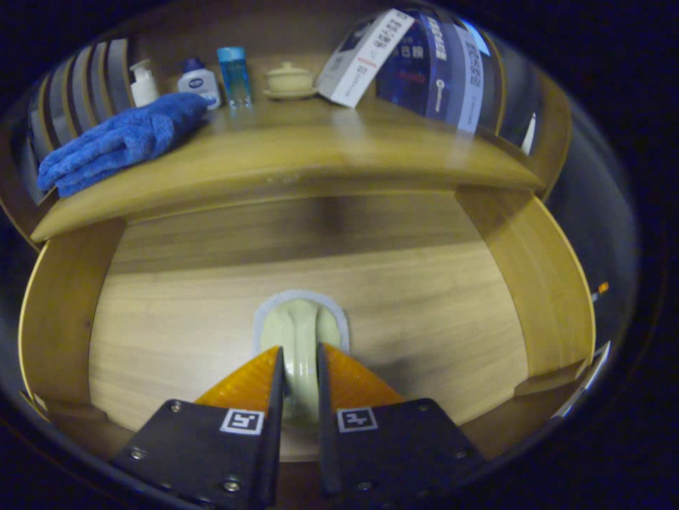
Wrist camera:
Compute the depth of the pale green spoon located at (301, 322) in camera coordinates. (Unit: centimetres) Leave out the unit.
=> 15.2
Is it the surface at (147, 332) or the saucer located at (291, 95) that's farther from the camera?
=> saucer located at (291, 95)
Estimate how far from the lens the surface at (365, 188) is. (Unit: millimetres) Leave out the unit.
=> 289
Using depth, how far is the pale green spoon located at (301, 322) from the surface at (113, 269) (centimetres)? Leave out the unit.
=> 25.3
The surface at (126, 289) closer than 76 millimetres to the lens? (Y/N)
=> N
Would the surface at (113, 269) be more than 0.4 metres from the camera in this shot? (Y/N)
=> N
